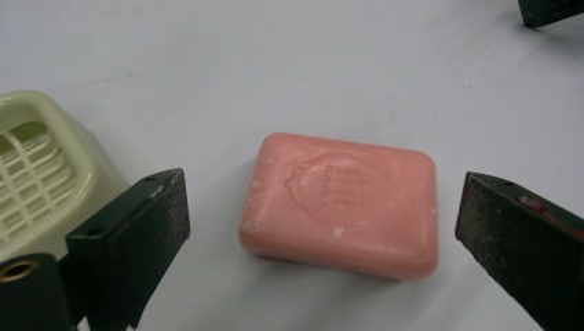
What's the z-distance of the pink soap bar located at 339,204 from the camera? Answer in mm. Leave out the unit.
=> 115
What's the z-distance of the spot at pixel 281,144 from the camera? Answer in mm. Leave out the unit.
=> 128
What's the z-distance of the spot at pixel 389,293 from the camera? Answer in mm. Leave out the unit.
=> 125
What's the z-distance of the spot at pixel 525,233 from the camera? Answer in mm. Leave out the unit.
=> 70
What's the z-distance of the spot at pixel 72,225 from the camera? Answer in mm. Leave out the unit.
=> 115
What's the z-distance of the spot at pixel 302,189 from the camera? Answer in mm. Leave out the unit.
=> 118
